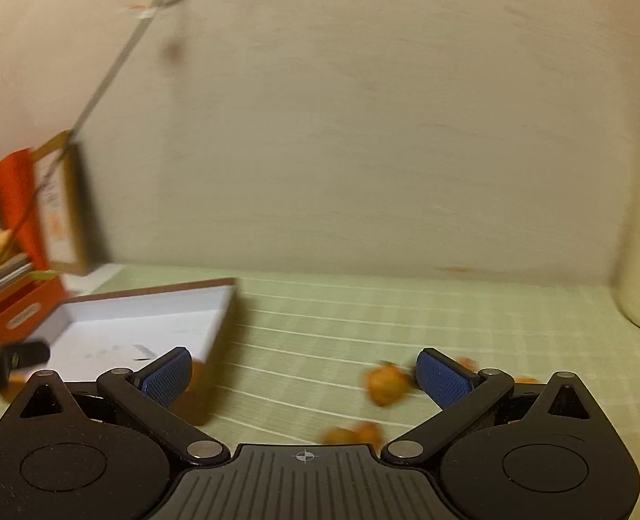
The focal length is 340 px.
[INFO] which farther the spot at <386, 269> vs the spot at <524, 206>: the spot at <386, 269>
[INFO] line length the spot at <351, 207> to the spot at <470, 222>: 16.5 cm
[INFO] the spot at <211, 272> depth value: 55.8 cm
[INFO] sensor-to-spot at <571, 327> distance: 30.2 cm
